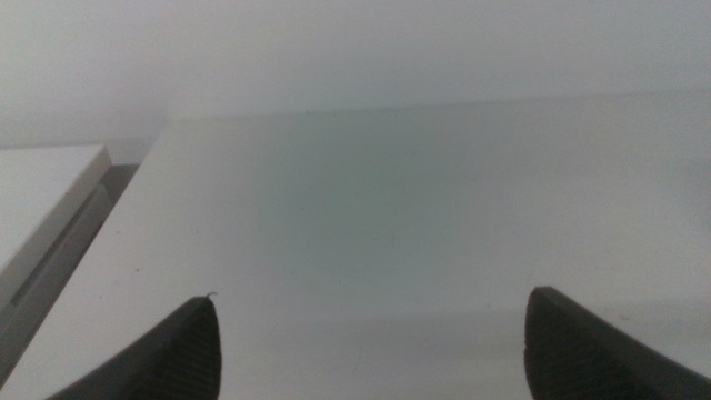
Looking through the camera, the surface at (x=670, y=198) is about 44.0 cm away.
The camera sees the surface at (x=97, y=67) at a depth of 58.4 cm.
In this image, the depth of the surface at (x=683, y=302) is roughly 33.7 cm.
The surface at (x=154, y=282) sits 37.5 cm from the camera.
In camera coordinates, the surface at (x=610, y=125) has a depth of 56.7 cm.
